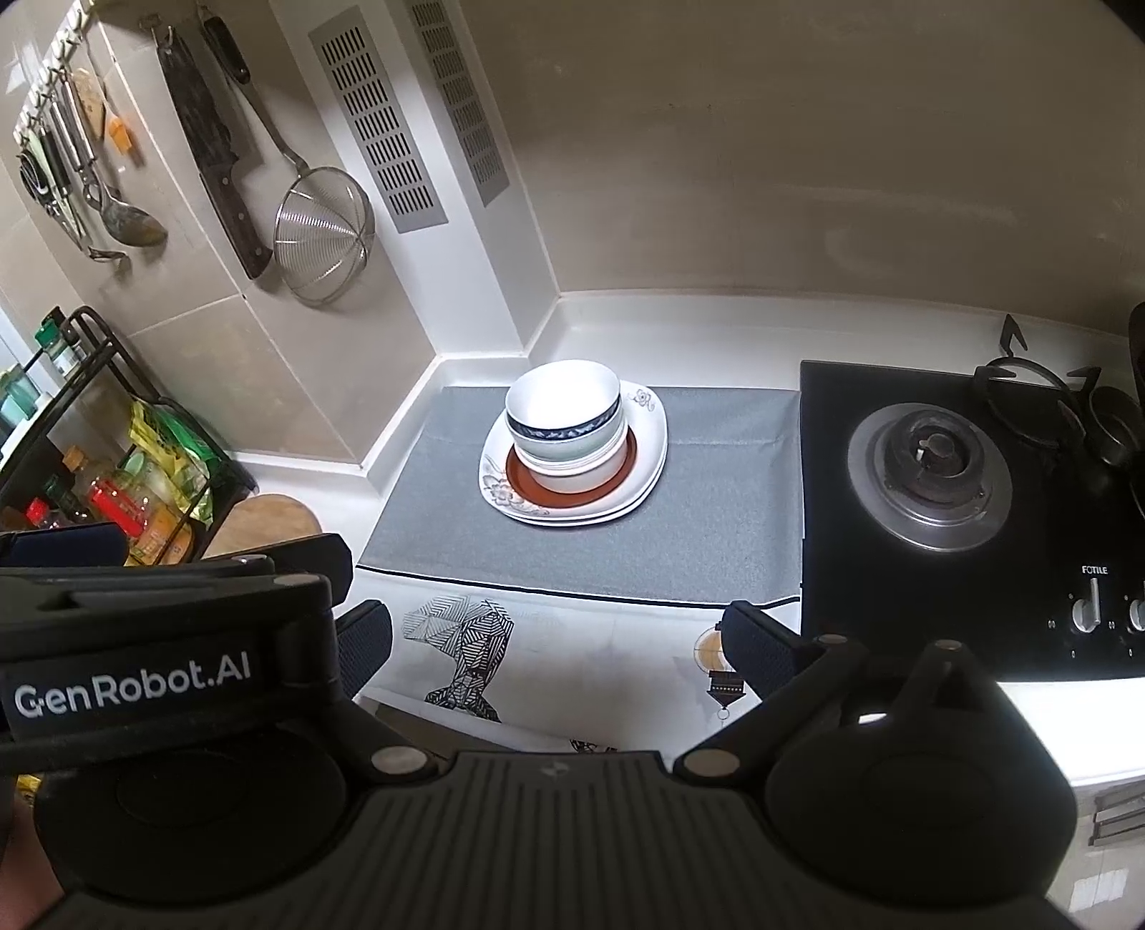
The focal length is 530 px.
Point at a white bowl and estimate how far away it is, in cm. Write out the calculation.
Position in the image: (598, 476)
Opposite edges: (540, 485), (625, 461)
Apparent span = √((625 − 540)² + (485 − 461)²) = 88 px
Physical span ≈ 9.2 cm
Depth = focal length × physical span ÷ apparent span = 530 × 9.2 ÷ 88 = 55.4 cm
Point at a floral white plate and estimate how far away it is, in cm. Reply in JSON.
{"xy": [642, 405], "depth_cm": 61.0}
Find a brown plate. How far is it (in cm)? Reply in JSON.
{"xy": [522, 482], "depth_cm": 59.1}
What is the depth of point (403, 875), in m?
0.038
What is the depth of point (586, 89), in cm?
50.9
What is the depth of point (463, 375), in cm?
75.9
